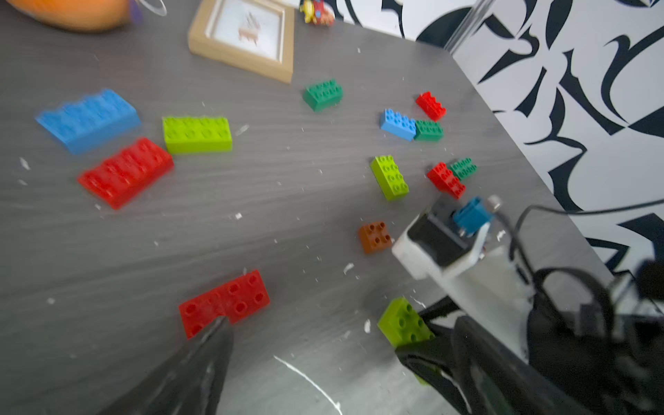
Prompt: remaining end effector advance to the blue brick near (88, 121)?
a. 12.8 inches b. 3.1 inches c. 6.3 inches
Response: c

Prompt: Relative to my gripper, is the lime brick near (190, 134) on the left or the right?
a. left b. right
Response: a

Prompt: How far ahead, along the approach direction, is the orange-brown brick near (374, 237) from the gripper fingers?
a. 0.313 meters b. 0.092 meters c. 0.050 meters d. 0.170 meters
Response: d

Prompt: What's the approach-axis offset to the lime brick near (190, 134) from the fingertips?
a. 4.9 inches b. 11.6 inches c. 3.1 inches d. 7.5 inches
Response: d

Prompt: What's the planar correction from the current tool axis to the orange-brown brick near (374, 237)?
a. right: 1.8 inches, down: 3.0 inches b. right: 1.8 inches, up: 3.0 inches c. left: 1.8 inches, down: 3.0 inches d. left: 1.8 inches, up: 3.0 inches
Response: a

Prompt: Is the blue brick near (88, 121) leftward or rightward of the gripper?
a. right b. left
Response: b

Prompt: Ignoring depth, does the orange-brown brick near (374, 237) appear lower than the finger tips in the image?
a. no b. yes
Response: a

